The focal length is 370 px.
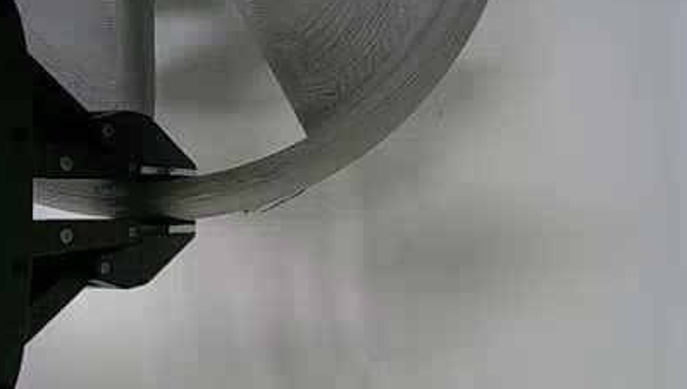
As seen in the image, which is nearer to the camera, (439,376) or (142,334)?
(142,334)

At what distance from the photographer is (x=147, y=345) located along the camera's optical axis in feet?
0.80

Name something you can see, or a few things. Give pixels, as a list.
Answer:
- wheel (348, 148)

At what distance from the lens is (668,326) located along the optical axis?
0.30m

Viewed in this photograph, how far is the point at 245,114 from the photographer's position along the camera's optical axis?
0.24 meters

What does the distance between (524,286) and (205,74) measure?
0.27 metres

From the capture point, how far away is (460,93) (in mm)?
267

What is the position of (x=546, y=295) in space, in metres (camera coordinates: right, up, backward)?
(0.157, -0.078, -0.283)

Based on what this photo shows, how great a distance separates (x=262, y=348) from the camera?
0.833 feet

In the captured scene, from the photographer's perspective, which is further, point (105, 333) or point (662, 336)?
point (662, 336)

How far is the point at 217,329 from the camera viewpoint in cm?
25.0

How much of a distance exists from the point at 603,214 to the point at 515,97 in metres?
0.12

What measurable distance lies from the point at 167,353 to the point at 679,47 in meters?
0.45

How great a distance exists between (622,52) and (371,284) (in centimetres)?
26.5

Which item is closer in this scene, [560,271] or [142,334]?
[142,334]

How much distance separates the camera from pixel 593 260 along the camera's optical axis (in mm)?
288

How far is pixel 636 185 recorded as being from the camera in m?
0.29

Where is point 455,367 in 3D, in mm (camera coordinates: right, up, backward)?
(84, -129, -274)
